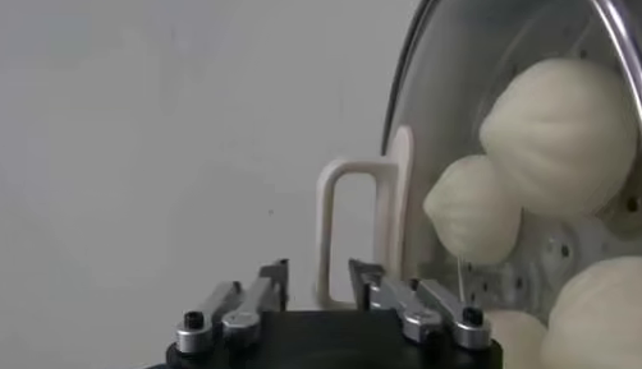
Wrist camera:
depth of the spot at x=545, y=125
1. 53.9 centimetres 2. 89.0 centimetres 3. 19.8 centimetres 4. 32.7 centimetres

3

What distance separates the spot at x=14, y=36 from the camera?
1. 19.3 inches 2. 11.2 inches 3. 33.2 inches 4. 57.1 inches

1

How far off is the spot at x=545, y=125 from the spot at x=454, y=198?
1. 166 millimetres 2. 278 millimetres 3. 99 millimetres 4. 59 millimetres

3

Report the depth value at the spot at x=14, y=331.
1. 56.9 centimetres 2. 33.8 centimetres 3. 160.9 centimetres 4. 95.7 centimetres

1

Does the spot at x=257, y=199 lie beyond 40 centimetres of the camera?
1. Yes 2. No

1

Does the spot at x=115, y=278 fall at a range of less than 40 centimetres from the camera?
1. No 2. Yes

1

